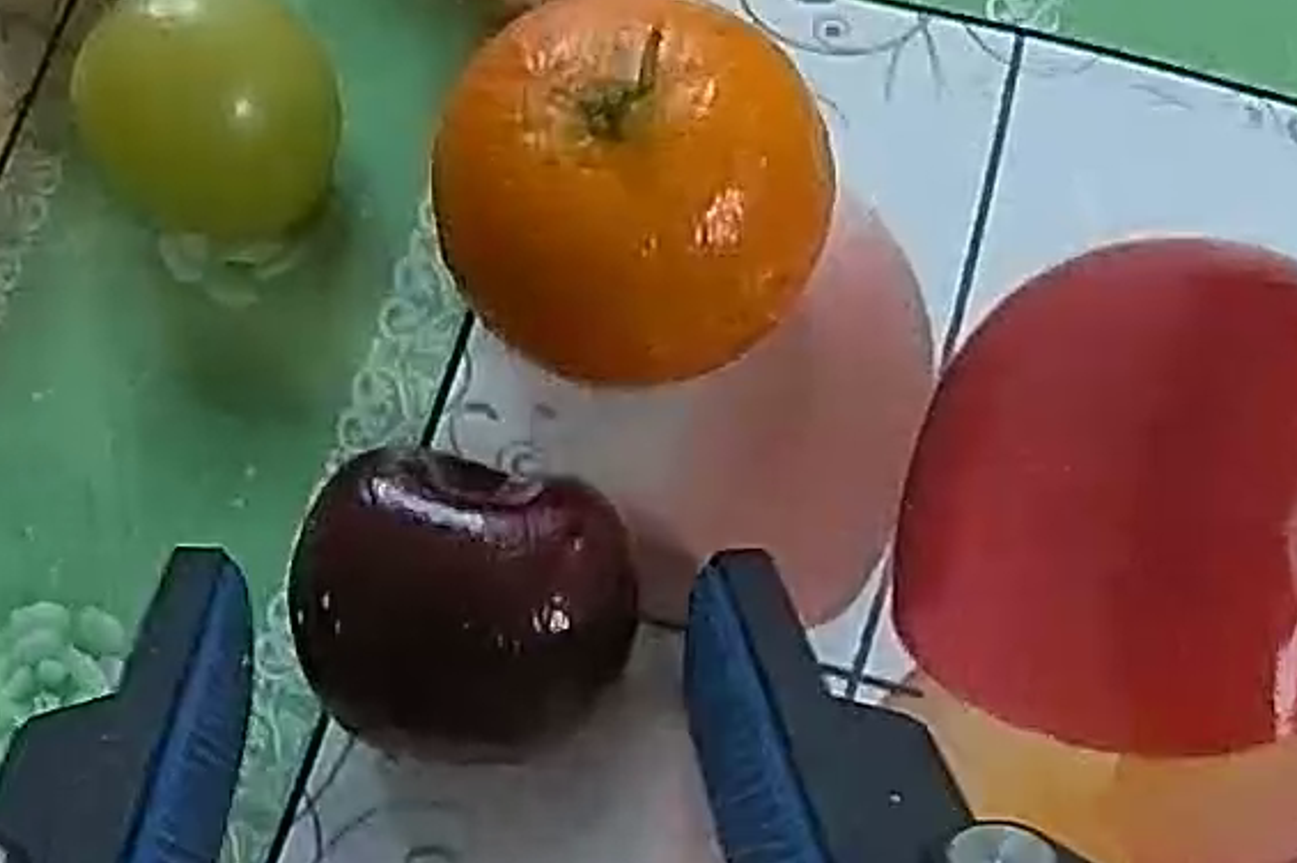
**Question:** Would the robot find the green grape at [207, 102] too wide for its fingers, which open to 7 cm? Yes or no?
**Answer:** No

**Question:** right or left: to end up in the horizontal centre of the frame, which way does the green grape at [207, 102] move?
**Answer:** Right

